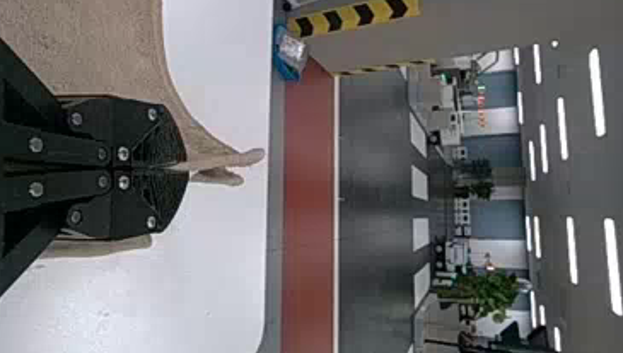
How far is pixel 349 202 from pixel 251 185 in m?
3.05

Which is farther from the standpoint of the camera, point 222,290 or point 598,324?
point 598,324

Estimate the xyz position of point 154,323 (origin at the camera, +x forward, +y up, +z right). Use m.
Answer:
(0.311, -0.122, -0.131)

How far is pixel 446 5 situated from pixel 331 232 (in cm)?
183.3

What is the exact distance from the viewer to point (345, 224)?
3.34m

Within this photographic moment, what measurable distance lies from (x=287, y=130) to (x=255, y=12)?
189.5 centimetres

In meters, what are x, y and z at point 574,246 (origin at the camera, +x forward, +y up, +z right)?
(6.869, -1.304, 4.897)

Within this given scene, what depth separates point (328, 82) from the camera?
3018mm

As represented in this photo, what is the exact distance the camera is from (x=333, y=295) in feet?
9.93

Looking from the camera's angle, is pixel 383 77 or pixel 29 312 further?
pixel 383 77

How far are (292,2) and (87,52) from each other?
2146mm

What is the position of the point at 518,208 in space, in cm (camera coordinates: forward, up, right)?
(1271.2, -111.4, 711.3)

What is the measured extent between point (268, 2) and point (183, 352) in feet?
1.40

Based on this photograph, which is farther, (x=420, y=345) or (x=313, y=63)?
(x=420, y=345)

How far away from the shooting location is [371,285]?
4.00 meters

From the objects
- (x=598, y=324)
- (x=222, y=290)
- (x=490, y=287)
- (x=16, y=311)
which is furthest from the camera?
(x=490, y=287)

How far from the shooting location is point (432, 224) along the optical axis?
28.482 feet

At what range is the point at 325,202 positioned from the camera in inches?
114.74

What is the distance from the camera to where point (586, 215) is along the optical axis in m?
6.18

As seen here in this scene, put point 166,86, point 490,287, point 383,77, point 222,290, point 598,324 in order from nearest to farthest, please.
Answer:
1. point 166,86
2. point 222,290
3. point 383,77
4. point 598,324
5. point 490,287

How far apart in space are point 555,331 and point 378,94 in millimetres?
7910

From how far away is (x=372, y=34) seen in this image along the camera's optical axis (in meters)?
2.28

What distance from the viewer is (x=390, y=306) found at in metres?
4.66
